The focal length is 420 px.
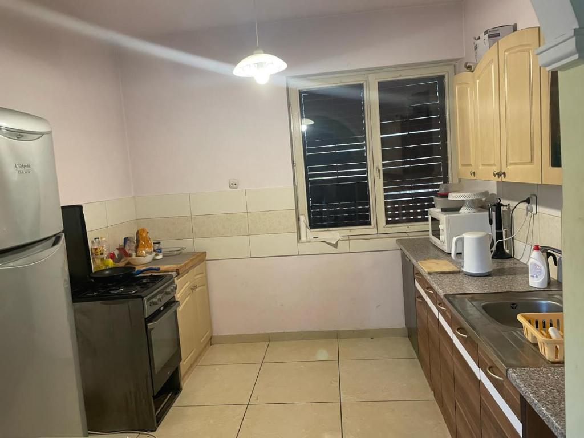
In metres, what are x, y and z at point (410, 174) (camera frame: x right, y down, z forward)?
(1.05, -0.39, 3.77)

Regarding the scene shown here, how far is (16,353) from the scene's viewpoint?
1.58m

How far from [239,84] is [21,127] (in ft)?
7.57

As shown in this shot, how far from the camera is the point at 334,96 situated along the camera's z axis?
12.4ft

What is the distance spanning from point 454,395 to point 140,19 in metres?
3.40

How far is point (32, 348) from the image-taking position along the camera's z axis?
1.66m

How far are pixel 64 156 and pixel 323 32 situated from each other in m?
2.28

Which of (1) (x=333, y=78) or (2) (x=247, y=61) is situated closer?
(2) (x=247, y=61)

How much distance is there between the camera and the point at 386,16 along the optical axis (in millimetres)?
3537

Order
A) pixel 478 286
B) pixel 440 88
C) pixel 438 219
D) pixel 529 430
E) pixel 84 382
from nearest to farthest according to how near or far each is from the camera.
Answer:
pixel 529 430 < pixel 478 286 < pixel 84 382 < pixel 438 219 < pixel 440 88

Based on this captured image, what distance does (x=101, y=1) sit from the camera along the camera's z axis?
297 cm

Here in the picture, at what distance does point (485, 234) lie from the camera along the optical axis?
2.38m

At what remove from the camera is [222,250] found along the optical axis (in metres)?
3.90

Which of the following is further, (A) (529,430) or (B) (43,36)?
(B) (43,36)

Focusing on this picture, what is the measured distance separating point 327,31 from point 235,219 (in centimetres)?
181

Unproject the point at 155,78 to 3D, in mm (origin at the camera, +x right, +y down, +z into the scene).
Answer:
(-1228, -1259, 3812)

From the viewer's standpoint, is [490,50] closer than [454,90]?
Yes

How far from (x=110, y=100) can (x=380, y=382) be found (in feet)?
10.4

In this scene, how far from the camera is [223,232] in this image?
3.88 metres

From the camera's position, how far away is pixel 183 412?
2.84 metres

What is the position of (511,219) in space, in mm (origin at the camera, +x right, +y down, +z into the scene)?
(1423, 2, 2752)

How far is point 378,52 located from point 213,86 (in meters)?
1.46

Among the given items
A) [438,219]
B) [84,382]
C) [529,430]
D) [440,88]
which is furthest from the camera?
[440,88]
